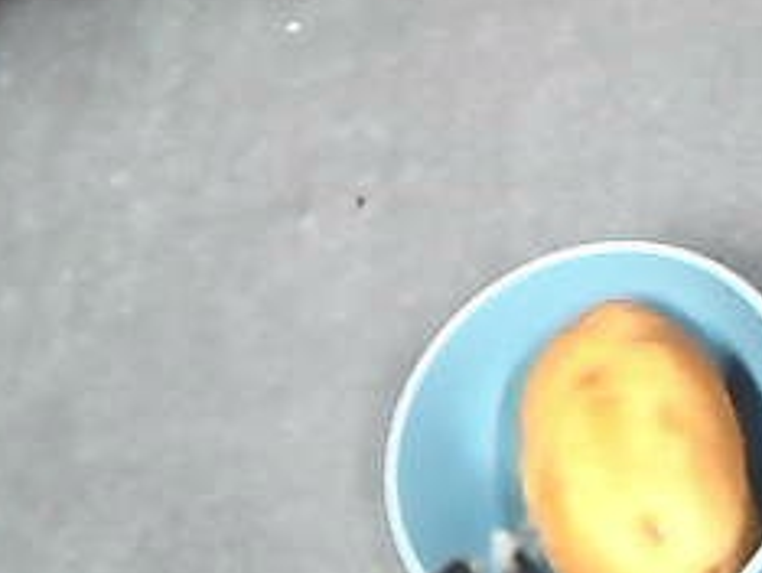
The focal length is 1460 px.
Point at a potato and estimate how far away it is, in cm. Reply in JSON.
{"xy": [630, 441], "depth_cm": 38.1}
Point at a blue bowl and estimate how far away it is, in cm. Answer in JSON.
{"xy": [451, 473], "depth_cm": 42.4}
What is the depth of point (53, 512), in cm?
52.2
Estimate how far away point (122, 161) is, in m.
0.590
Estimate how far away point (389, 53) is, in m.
0.560
